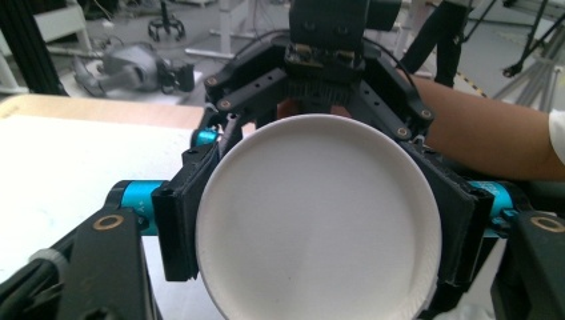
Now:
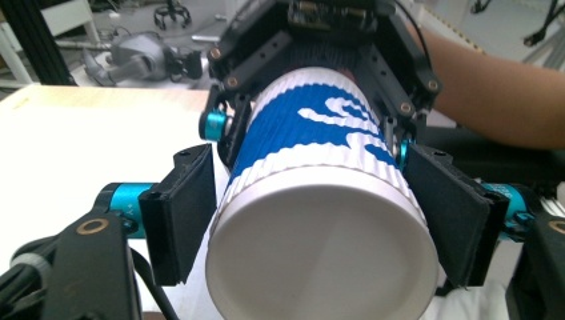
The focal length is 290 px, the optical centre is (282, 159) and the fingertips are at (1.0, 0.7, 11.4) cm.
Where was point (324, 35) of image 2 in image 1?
[317, 72]
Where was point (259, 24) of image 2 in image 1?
[256, 61]
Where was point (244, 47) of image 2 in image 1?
[240, 78]
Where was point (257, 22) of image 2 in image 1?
[255, 58]
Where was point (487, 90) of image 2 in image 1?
[471, 124]
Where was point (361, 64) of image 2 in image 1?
[355, 96]
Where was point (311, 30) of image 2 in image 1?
[305, 67]
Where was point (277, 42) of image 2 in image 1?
[273, 75]
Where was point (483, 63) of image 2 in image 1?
[463, 102]
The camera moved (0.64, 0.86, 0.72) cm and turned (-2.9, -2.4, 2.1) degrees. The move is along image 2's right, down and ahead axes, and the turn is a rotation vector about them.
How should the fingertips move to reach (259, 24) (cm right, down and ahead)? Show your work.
Same point in image 1: (256, 61)
Lens distortion: small
With the camera's turn undone = (256, 61) rotated by (2.9, 2.4, -2.1) degrees = (264, 46)
Parallax in y = 46 - 24 = 22 px
Pixels from centre = 46 - 159 = -113 px
Depth = (focal length · move down - pixels from centre · move ahead) / parallax = (290 · 0.86 - (-113) · 0.72) / 22 = (249.4 - (-81.36)) / 22 = 330.76 / 22 = 15.0 cm
Right of the camera = (x - centre x) · depth / focal length = (259 - 282) · 15.0 / 290 = -1.2 cm
Down from the camera = (y - centre y) · depth / focal length = (24 - 159) · 15.0 / 290 = -7.0 cm
From the fingertips = (right, down, depth) - fingertips = (-1.2, -7.0, 15.0) - (1.0, 0.7, 11.4) = (-2.2, -7.7, 3.6) cm
Between the fingers? no
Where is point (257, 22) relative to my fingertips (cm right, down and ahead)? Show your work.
Same point in image 1: (255, 58)
Lens distortion: small
With the camera's turn undone = (255, 58) rotated by (2.9, 2.4, -2.1) degrees = (263, 42)
Parallax in y = 42 - 22 = 20 px
Pixels from centre = 42 - 159 = -117 px
Depth = (focal length · move down - pixels from centre · move ahead) / parallax = (290 · 0.86 - (-117) · 0.72) / 20 = (249.4 - (-84.24)) / 20 = 333.64 / 20 = 16.7 cm
Right of the camera = (x - centre x) · depth / focal length = (257 - 282) · 16.7 / 290 = -1.4 cm
Down from the camera = (y - centre y) · depth / focal length = (22 - 159) · 16.7 / 290 = -7.9 cm
From the fingertips = (right, down, depth) - fingertips = (-1.4, -7.9, 16.7) - (1.0, 0.7, 11.4) = (-2.4, -8.6, 5.3) cm
Between the fingers? no
